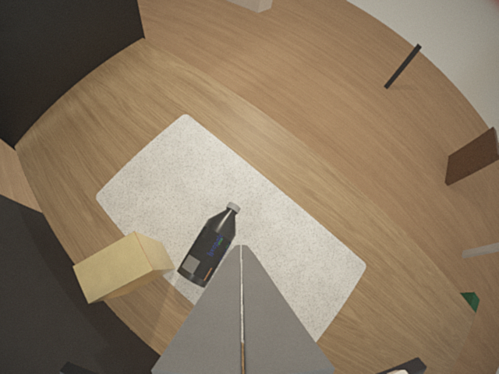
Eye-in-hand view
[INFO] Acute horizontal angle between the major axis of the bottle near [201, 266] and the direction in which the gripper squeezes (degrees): 60
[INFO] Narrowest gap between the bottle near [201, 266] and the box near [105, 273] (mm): 9
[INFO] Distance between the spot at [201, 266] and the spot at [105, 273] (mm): 182
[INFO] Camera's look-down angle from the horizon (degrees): 69
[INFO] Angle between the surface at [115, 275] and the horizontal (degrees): 0
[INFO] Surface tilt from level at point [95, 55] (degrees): 90
